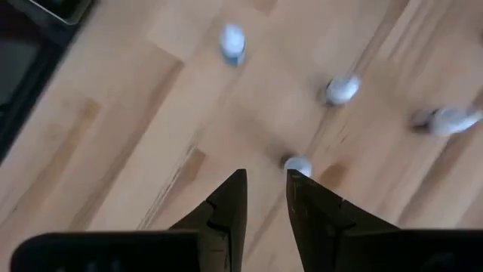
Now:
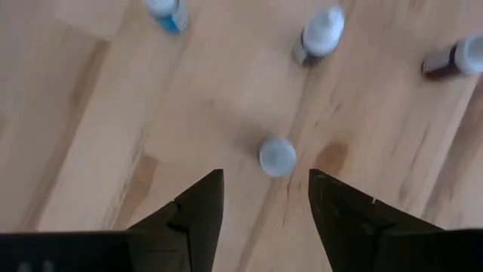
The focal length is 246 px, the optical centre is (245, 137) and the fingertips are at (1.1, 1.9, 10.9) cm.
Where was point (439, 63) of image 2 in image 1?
[421, 121]
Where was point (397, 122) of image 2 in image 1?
[386, 157]
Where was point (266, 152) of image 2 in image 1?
[288, 163]
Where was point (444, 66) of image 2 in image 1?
[424, 124]
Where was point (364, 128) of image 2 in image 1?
[362, 157]
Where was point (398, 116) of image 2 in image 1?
[387, 153]
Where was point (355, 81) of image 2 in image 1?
[360, 122]
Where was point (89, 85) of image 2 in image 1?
[164, 93]
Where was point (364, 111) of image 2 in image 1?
[364, 145]
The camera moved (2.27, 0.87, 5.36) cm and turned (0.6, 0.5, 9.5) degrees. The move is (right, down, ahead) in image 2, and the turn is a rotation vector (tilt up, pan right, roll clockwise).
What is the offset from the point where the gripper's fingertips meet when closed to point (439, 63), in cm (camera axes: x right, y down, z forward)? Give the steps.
In image 1: (421, 121)
Lens distortion: small
Corrected for the turn = (421, 121) rotated by (-0.6, -0.5, -9.5) degrees = (413, 95)
Disparity in y = 95 - 63 = 32 px
Pixels from centre = 95 - 137 = -42 px
Depth = (focal length · move down - pixels from centre · move ahead) / disparity = (246 · 0.87 - (-42) · 5.36) / 32 = (214.02 - (-225.12)) / 32 = 439.14 / 32 = 13.7 cm
Right of the camera ≈ 11.0 cm
Down from the camera ≈ -4.2 cm
From the fingertips = (right, down, depth) - fingertips = (11.0, -4.2, 13.7) - (1.1, 1.9, 10.9) = (9.9, -6.1, 2.8) cm
Between the fingers? no
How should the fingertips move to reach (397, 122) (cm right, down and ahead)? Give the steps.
In image 1: (386, 157)
Lens distortion: small
Corrected for the turn = (386, 157) rotated by (-0.6, -0.5, -9.5) degrees = (385, 136)
Disparity in y = 136 - 122 = 14 px
Pixels from centre = 136 - 137 = -1 px
Depth = (focal length · move down - pixels from centre · move ahead) / disparity = (246 · 0.87 - (-1) · 5.36) / 14 = (214.02 - (-5.36)) / 14 = 219.38 / 14 = 15.7 cm
Right of the camera = (x - centre x) · depth / focal length = (397 - 245) · 15.7 / 246 = 9.7 cm
Down from the camera = (y - centre y) · depth / focal length = (122 - 137) · 15.7 / 246 = -1.0 cm
From the fingertips = (right, down, depth) - fingertips = (9.7, -1.0, 15.7) - (1.1, 1.9, 10.9) = (8.6, -2.9, 4.8) cm
Between the fingers? no
